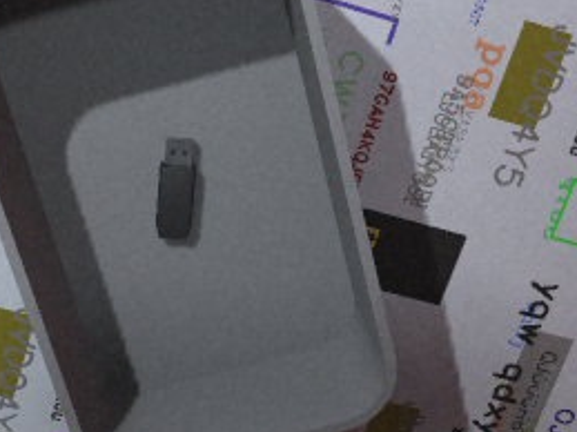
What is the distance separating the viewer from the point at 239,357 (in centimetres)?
44.8

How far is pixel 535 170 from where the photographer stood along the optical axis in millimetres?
437

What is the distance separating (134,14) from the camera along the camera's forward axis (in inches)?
15.16

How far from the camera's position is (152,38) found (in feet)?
1.279

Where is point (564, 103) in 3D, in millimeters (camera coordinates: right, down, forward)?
(125, -52, 428)

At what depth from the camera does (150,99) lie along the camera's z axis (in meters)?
0.399

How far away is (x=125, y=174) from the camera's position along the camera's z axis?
0.409 meters

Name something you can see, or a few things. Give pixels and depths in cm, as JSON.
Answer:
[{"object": "bin", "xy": [85, 192], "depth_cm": 41.0}, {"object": "plug", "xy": [177, 190], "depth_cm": 40.6}]

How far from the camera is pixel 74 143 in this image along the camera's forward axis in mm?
401

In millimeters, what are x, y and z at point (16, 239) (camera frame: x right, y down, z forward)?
(-105, 9, 350)

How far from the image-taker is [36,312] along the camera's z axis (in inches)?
14.07
